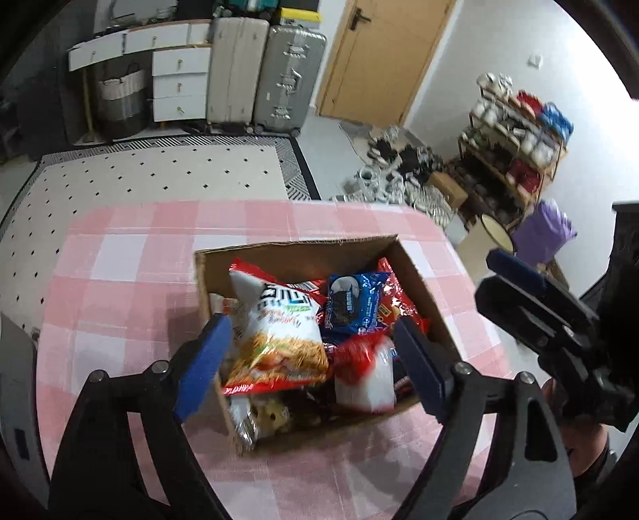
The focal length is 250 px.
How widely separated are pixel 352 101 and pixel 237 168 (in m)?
1.60

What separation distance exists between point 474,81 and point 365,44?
44.46 inches

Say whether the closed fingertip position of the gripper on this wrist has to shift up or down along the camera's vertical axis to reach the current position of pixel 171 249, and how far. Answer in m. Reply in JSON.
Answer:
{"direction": "up", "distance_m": 0.040}

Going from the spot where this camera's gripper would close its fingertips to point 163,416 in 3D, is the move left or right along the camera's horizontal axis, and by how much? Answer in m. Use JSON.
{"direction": "left", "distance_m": 0.043}

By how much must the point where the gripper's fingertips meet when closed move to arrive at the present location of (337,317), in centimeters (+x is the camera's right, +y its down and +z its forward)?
(2.5, 3.1, 11.3)

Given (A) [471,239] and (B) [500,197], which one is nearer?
(A) [471,239]

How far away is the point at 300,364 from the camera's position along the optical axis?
0.527 ft

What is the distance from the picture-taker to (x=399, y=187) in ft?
5.67

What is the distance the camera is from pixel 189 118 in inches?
56.94

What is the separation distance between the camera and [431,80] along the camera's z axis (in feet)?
6.87

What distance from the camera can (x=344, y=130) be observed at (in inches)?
92.38

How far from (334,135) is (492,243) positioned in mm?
1724

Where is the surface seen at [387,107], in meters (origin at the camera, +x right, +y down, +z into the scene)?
(0.832, -1.640, 2.354)

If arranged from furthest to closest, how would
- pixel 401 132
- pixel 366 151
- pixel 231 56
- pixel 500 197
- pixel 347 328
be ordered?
1. pixel 401 132
2. pixel 366 151
3. pixel 500 197
4. pixel 231 56
5. pixel 347 328

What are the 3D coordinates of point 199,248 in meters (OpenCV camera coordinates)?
(-0.168, -0.007, 0.337)

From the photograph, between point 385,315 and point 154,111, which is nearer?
point 385,315

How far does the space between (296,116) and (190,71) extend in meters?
0.87

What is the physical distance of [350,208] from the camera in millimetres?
500

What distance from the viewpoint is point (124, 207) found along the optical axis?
34.0 cm

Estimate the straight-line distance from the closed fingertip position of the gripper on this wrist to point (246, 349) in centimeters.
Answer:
5.8

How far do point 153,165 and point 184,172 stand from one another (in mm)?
249

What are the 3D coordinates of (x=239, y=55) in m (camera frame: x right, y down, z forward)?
(-0.477, -1.265, 1.155)

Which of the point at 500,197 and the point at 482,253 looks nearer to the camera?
the point at 482,253

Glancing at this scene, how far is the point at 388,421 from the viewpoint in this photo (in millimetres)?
247

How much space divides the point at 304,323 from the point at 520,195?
6.286ft

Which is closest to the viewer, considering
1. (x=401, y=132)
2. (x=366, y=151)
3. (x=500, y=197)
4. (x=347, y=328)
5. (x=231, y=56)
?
(x=347, y=328)

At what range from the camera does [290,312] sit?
175 millimetres
